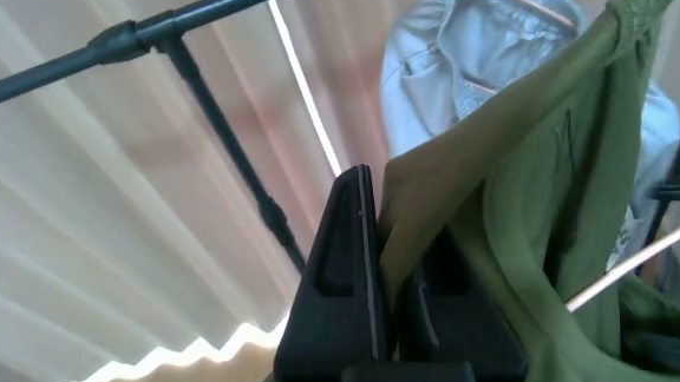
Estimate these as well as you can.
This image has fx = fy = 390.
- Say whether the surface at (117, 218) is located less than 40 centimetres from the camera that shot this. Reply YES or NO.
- NO
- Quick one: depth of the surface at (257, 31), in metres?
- 0.640 metres
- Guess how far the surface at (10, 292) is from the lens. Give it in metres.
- 0.968 metres
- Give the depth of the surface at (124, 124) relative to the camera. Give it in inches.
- 28.2 inches
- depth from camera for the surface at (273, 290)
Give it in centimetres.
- 116.4 centimetres
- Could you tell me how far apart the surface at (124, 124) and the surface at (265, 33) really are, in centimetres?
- 31.6 centimetres
